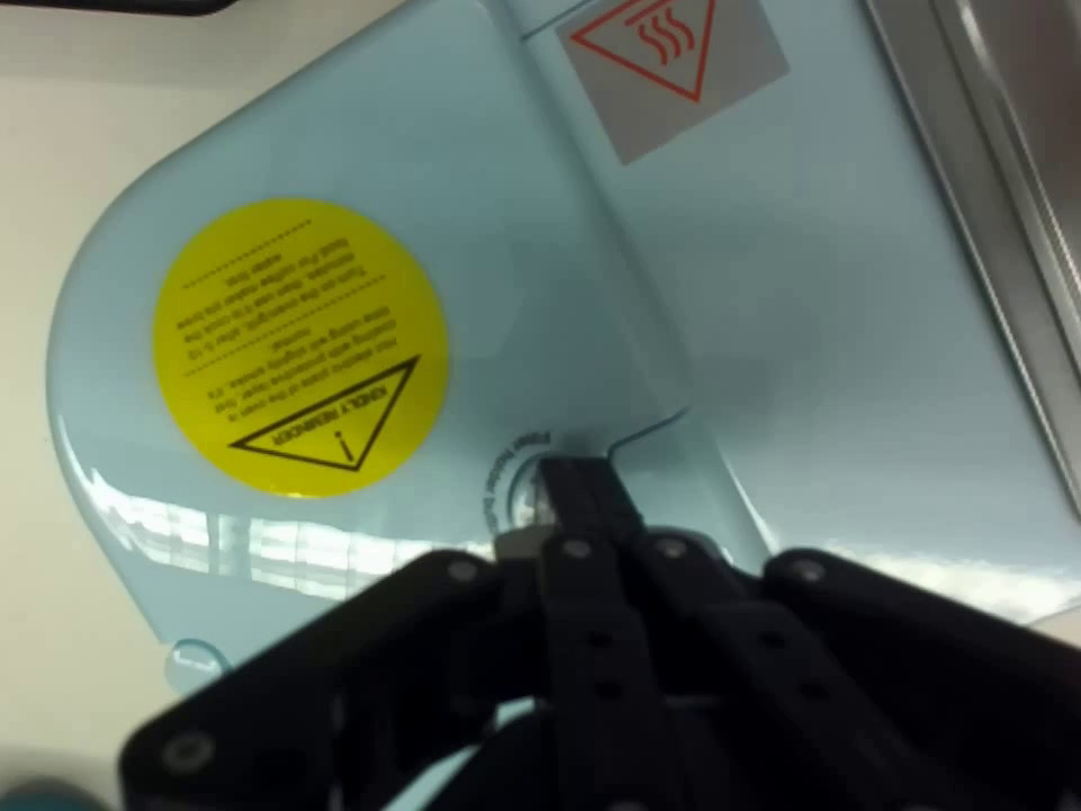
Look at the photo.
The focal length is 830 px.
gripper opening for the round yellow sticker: 67 mm
